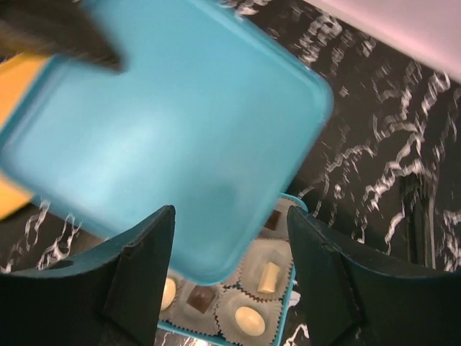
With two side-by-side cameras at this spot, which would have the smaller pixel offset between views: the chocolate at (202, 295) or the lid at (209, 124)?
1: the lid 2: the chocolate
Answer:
2
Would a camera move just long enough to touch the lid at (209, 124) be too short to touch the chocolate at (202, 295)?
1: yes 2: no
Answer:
1
